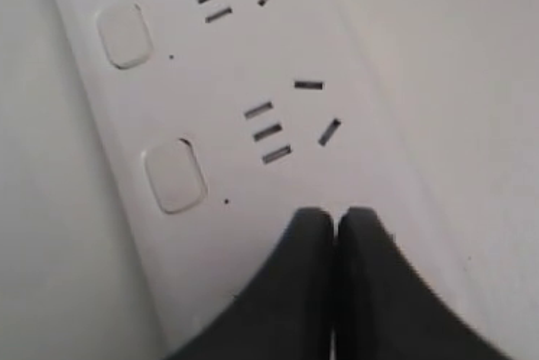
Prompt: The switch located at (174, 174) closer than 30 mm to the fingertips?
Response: Nope.

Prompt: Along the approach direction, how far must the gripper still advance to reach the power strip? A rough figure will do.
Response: Approx. 71 mm.

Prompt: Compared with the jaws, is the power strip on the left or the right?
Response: Left.

